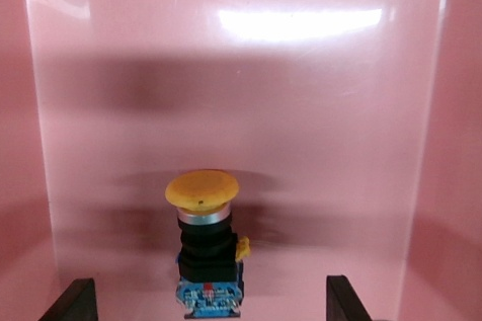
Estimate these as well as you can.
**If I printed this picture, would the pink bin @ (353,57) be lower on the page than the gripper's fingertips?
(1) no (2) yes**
(1) no

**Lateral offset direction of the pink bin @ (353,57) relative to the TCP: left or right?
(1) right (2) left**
(1) right

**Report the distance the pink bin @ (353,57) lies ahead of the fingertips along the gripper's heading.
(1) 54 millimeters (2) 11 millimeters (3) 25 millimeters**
(1) 54 millimeters

